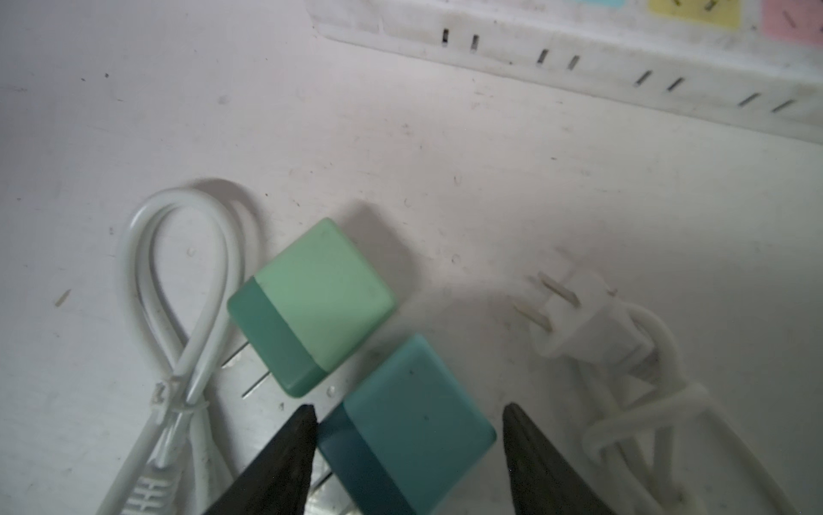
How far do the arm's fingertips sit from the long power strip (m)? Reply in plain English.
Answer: Approximately 0.168 m.
